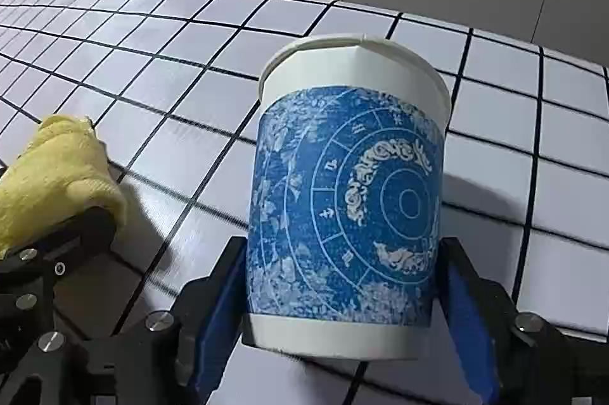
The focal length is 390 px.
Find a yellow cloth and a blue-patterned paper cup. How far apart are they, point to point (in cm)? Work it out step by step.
Yellow cloth: pixel (60, 176), depth ≈ 12.2 cm
Blue-patterned paper cup: pixel (356, 112), depth ≈ 9.9 cm
Gap across the image ≈ 11.5 cm
Depth gap = 12.2 - 9.9 = 2.3 cm
Distance = √(gap across the image² + depth gap²) = √(11.5² + 2.3²) = 11.7 cm
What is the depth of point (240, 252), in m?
0.105
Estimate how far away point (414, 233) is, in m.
0.095
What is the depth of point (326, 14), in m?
0.236
